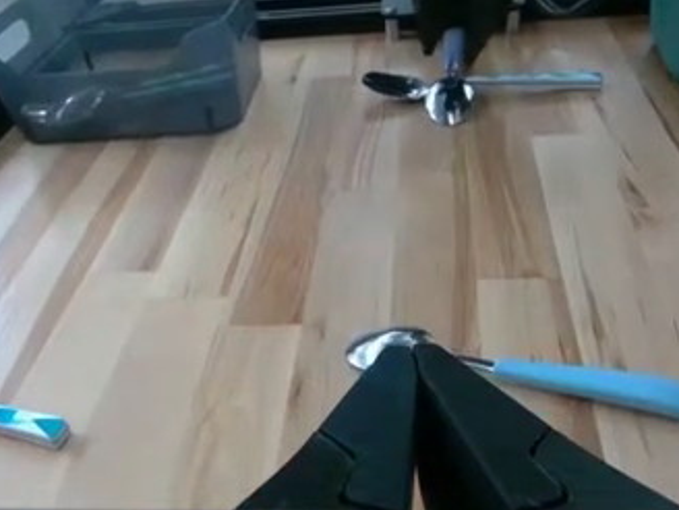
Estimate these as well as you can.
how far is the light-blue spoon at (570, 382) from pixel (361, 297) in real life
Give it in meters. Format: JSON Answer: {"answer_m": 0.115}
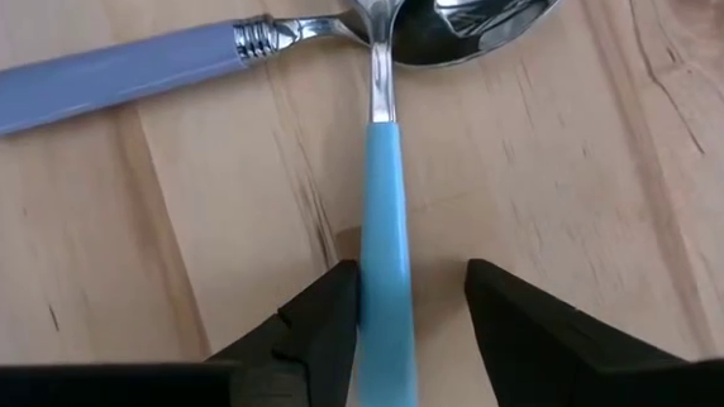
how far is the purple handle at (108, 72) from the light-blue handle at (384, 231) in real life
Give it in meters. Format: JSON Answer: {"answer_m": 0.081}
